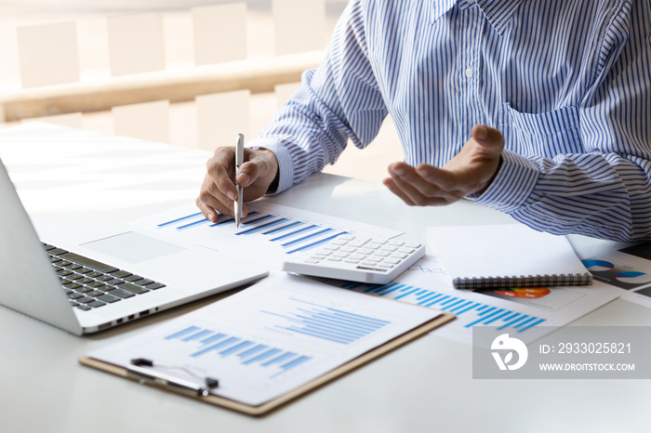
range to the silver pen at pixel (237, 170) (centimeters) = 158.8
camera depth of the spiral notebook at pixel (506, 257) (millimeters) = 1363
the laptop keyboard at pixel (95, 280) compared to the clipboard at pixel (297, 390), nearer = clipboard
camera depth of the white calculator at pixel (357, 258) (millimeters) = 1346
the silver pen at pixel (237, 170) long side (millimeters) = 128
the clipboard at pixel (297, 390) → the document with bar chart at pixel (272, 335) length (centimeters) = 10.3
